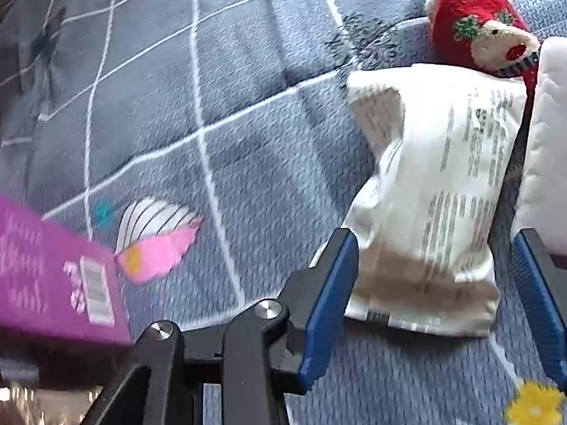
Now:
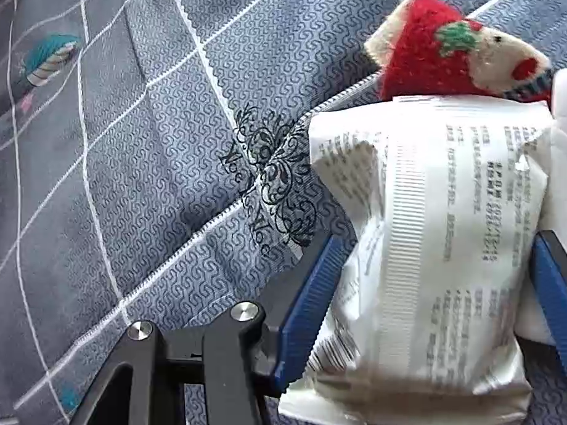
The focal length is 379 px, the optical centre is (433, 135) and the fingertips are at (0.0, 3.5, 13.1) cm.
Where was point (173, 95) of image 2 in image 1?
out of view
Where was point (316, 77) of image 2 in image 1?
[412, 2]
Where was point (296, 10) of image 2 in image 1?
out of view
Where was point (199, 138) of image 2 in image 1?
[310, 27]
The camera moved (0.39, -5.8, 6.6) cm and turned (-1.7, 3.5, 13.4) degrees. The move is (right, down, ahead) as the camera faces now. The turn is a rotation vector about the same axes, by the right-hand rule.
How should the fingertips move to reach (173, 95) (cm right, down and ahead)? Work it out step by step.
In image 1: out of view, so can't triangulate
Estimated depth ≈ 17.3 cm
Right of the camera ≈ -14.4 cm
Down from the camera ≈ -2.2 cm
From the fingertips = (right, down, depth) - fingertips = (-14.4, -2.2, 17.3) - (0.0, 3.5, 13.1) = (-14.4, -5.7, 4.2) cm
Between the fingers? no
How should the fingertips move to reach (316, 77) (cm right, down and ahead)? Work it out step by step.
In image 1: (412, 2)
Lens distortion: small
Corrected for the turn = (412, 2) rotated by (1.7, -3.5, -13.4) degrees = (356, 0)
Parallax in y = 0 - 77 = -77 px
Pixels from centre = 0 - 135 = -135 px
Depth = (focal length · move down - pixels from centre · move ahead) / parallax = (379 · (-5.8) - (-135) · 6.6) / (-77) = (-2198.2 - (-891)) / (-77) = -1307.2 / (-77) = 17.0 cm
Right of the camera ≈ -5.5 cm
Down from the camera ≈ -2.7 cm
From the fingertips = (right, down, depth) - fingertips = (-5.5, -2.7, 17.0) - (0.0, 3.5, 13.1) = (-5.5, -6.2, 3.9) cm
Between the fingers? no
